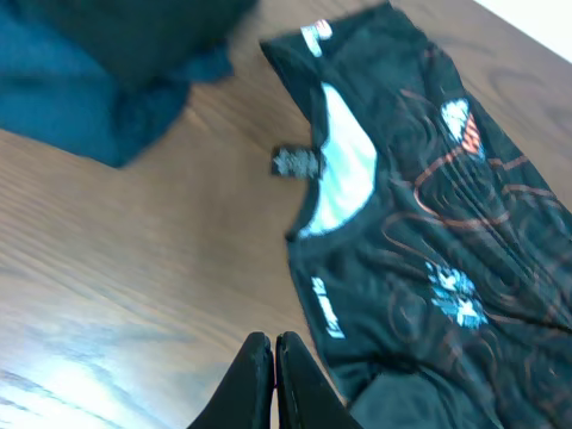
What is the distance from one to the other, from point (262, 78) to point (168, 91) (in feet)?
0.354

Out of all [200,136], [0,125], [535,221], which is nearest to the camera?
[0,125]

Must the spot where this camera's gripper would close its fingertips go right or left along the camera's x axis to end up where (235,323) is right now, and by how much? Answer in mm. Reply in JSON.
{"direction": "left", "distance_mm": 42}

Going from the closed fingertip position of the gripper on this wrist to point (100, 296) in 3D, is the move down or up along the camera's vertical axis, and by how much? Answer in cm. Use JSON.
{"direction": "down", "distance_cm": 3.3}

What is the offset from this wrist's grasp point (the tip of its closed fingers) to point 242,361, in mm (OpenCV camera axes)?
(-5, -6, -21)

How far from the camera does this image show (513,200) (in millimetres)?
469

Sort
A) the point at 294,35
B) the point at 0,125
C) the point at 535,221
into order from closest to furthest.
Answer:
the point at 0,125 < the point at 294,35 < the point at 535,221

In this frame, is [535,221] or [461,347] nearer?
[461,347]

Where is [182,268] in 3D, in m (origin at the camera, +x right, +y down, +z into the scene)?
(-0.091, 0.047, 0.337)

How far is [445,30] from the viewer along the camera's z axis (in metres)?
0.492

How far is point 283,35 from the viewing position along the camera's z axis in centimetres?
41.2

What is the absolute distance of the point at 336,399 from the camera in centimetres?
6.1

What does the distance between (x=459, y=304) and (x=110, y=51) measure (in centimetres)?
40.5

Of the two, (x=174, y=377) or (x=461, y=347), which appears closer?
(x=174, y=377)

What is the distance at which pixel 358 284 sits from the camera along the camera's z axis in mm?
386

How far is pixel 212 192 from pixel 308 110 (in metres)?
0.135

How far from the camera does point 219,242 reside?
352 mm

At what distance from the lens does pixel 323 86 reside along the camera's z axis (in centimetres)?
41.3

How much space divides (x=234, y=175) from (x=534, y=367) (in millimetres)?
386

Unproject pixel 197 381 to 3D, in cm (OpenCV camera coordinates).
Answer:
(-7.5, 14.1, 32.3)

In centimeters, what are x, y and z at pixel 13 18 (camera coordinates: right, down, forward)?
(-18.8, -13.6, 25.9)

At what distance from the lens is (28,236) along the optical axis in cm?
30.2

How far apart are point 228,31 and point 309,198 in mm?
169

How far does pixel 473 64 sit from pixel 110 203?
1.509 feet

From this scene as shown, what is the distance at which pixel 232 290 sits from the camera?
34.7cm

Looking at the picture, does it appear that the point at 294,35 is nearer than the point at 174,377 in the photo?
No

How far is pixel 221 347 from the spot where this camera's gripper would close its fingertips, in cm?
25.8
